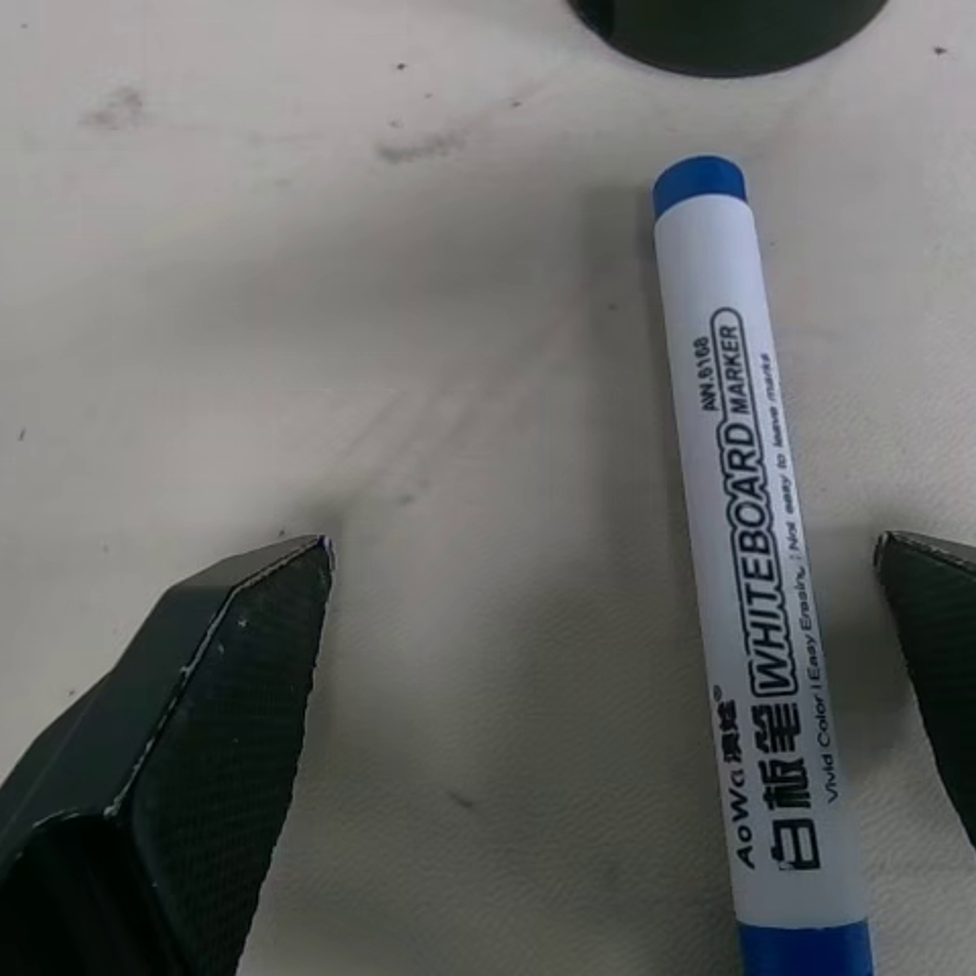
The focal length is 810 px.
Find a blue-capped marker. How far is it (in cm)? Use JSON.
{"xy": [763, 590], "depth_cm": 9.4}
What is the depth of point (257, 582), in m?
0.080
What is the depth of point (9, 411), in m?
0.127
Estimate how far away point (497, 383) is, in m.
0.120
